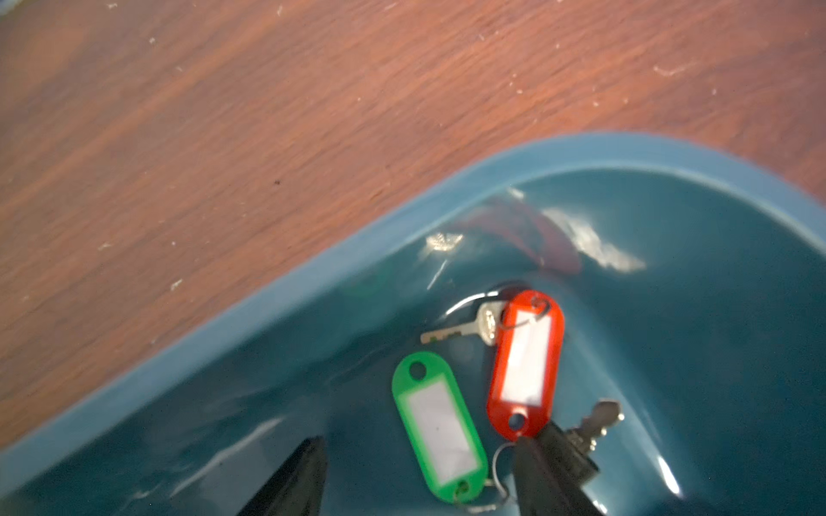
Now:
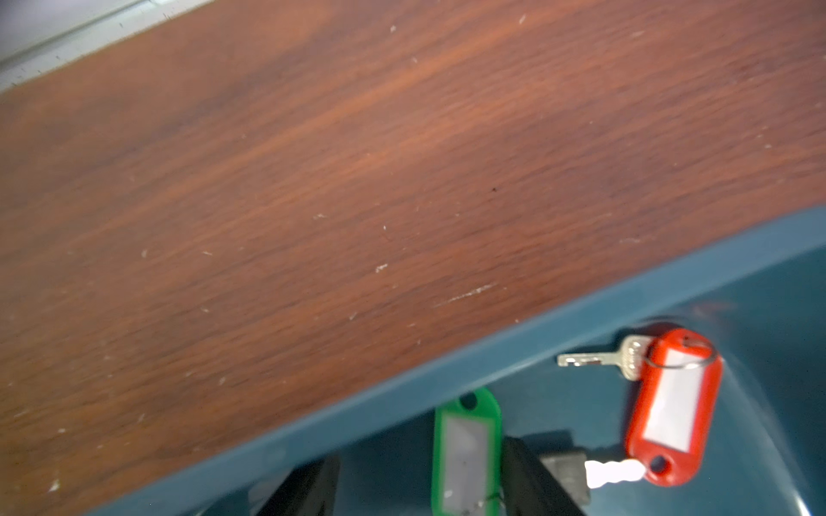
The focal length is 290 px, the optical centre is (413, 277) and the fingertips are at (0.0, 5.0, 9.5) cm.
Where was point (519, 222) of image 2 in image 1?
[305, 209]
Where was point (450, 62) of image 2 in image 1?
[216, 65]
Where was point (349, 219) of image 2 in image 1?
[136, 243]
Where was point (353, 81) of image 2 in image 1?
[119, 101]
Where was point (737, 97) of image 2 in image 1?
[486, 51]
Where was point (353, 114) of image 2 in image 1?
[124, 135]
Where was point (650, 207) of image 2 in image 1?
[425, 169]
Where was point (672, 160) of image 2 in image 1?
[438, 120]
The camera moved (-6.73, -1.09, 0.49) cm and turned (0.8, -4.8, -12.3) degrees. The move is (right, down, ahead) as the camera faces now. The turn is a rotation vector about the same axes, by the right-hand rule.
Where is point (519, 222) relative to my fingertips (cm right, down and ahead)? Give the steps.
Match in image 1: (305, 209)
Lens distortion: small
Without the rotation = (305, 209) rotated by (-0.8, 4.8, 12.3) degrees = (348, 197)
Shift in x = 348 - 519 = -171 px
Pixels from centre = 348 - 413 = -65 px
Depth = (focal length · move right - pixels from centre · move ahead) / shift = (290 · (-6.73) - (-65) · 0.49) / (-171) = (-1951.7 - (-31.85)) / (-171) = -1919.85 / (-171) = 11.2 cm
Right of the camera = (x - centre x) · depth / focal length = (519 - 413) · 11.2 / 290 = 4.1 cm
Down from the camera = (y - centre y) · depth / focal length = (222 - 277) · 11.2 / 290 = -2.1 cm
From the fingertips = (right, down, depth) - fingertips = (4.1, -2.1, 11.2) - (0.0, 5.0, 9.5) = (4.1, -7.1, 1.7) cm
Between the fingers? no
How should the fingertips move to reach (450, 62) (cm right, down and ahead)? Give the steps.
Match in image 1: (216, 65)
Lens distortion: small
Without the rotation = (216, 65) rotated by (-0.8, 4.8, 12.3) degrees = (297, 48)
Shift in x = 297 - 450 = -153 px
Pixels from centre = 297 - 413 = -116 px
Depth = (focal length · move right - pixels from centre · move ahead) / shift = (290 · (-6.73) - (-116) · 0.49) / (-153) = (-1951.7 - (-56.84)) / (-153) = -1894.86 / (-153) = 12.4 cm
Right of the camera ≈ 1.6 cm
Down from the camera ≈ -8.7 cm
From the fingertips = (right, down, depth) - fingertips = (1.6, -8.7, 12.4) - (0.0, 5.0, 9.5) = (1.6, -13.7, 2.9) cm
Between the fingers? no
